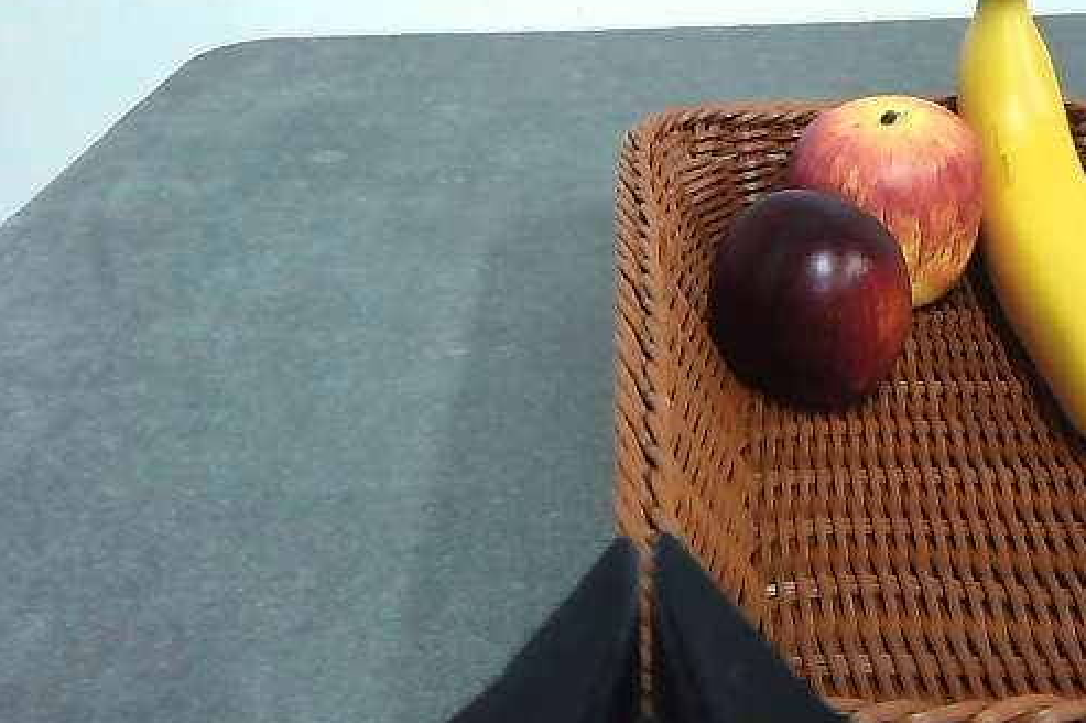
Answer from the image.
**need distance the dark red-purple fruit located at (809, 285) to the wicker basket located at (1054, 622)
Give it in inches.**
4.3

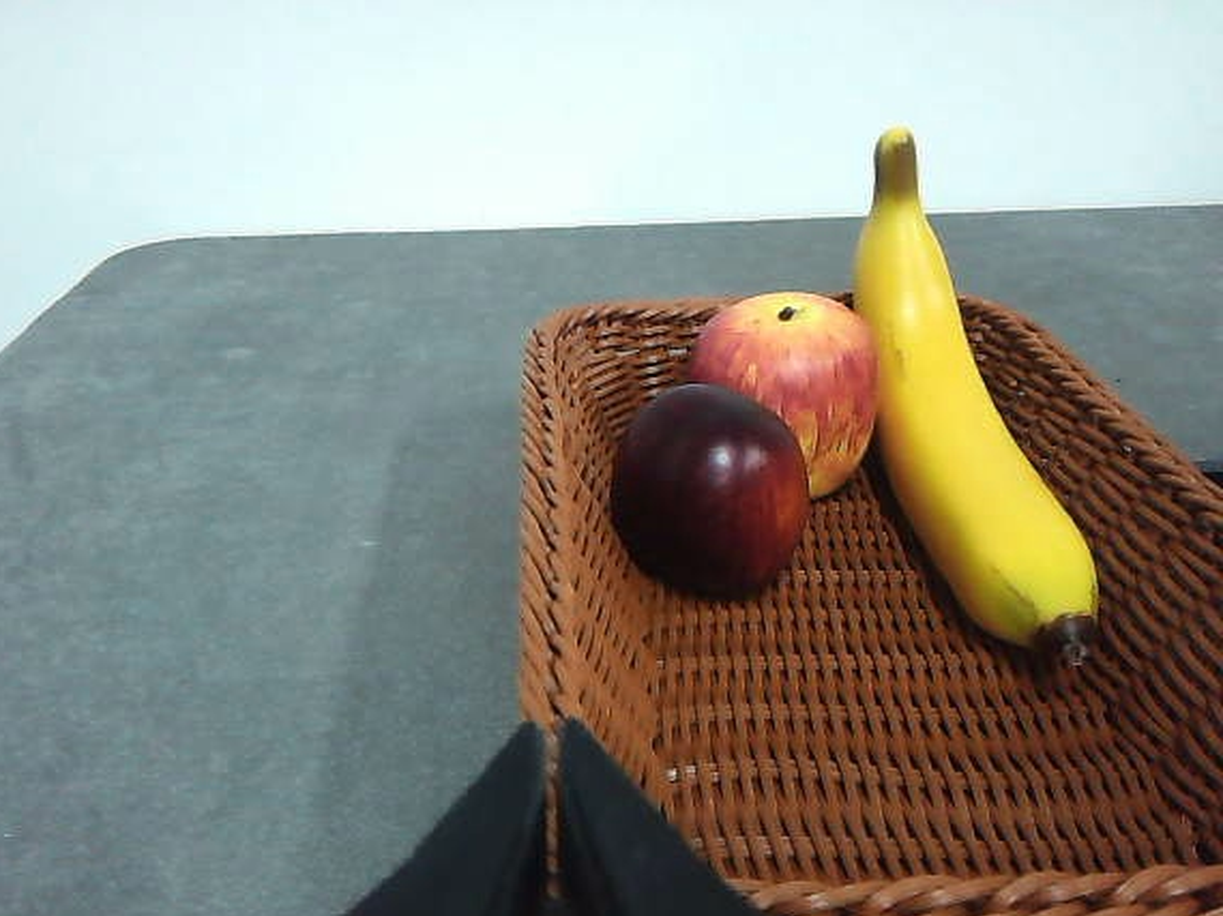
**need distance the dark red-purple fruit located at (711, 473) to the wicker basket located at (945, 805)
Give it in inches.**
4.3

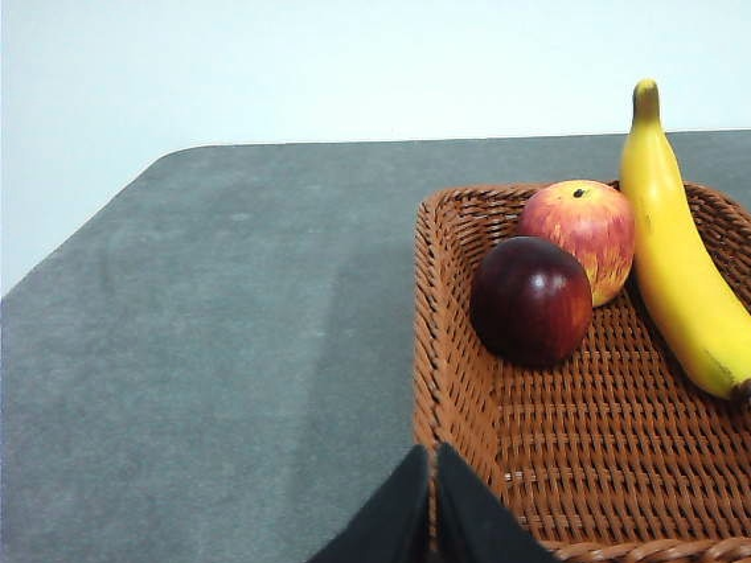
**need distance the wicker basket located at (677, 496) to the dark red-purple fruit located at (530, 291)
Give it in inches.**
4.4

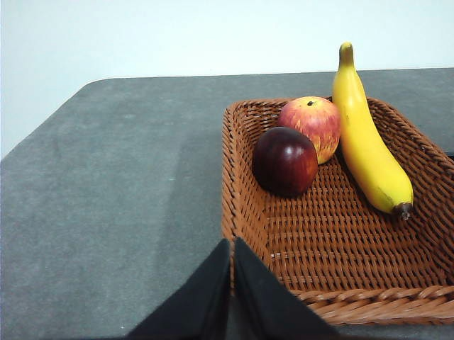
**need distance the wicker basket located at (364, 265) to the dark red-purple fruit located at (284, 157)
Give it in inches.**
4.3

